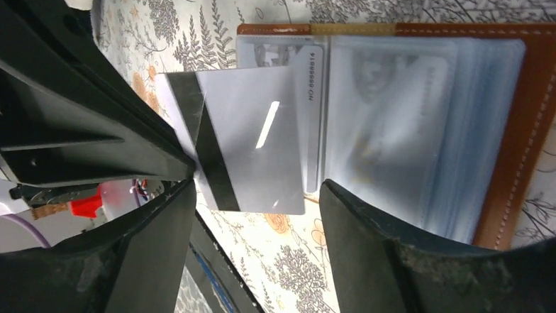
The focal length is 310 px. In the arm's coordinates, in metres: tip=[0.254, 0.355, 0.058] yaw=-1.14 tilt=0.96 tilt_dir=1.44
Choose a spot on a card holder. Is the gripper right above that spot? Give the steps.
Card holder: at (530, 114)
Going straight down, the gripper lands at: (256, 183)
Gap right in the image ≈ 0.084 m
Gap up in the image ≈ 0.047 m
Image right, in the arm's axes = (cos(yaw), sin(yaw)) = (cos(-1.14), sin(-1.14)) = (0.418, -0.909)
Image up, in the arm's axes = (-sin(yaw), cos(yaw)) = (0.909, 0.418)
Move = gap right × image right + gap up × image up = 0.084 × (0.418, -0.909) + 0.047 × (0.909, 0.418) = (0.078, -0.057) m
New position = tip + move = (0.254, 0.355) + (0.078, -0.057) = (0.332, 0.298) m
Distance to move = √(0.078² + (-0.057)²) = 0.097 m
Lined up (within 0.02 m)? 0.097 ≥ 0.02, so no
